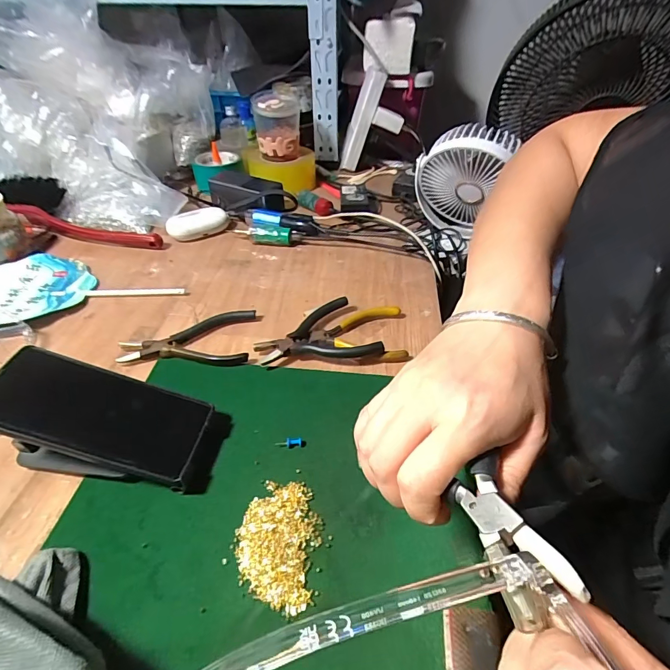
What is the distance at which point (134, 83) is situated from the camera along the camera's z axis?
2.506ft

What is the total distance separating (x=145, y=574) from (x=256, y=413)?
0.477 feet

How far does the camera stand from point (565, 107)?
0.716 meters

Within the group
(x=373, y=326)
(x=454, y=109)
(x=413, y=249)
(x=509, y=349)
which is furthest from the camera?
(x=454, y=109)

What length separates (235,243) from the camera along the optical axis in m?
0.607

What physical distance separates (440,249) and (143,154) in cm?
55.7

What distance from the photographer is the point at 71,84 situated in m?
0.732

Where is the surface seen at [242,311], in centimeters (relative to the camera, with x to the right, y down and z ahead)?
(-10.7, -2.7, 46.3)

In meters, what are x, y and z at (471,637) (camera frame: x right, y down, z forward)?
(0.084, 0.185, 0.244)

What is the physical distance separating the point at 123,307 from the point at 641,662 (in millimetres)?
527

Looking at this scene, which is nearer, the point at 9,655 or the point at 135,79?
the point at 9,655

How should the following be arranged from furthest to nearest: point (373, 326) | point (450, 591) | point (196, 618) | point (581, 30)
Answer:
1. point (581, 30)
2. point (373, 326)
3. point (196, 618)
4. point (450, 591)

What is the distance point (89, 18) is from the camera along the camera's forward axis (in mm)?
650

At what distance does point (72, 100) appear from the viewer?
0.692m

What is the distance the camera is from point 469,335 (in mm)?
201

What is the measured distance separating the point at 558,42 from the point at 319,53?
39.5 centimetres

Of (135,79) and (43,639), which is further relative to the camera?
(135,79)

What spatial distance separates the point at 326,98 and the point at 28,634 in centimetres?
81.1

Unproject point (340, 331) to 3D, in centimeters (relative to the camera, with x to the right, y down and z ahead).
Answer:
(0.6, -0.4, 44.8)

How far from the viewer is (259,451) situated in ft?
1.123

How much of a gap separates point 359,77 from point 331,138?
17.1 centimetres

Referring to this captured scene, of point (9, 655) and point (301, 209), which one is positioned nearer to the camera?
point (9, 655)

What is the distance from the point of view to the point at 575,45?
2.157ft
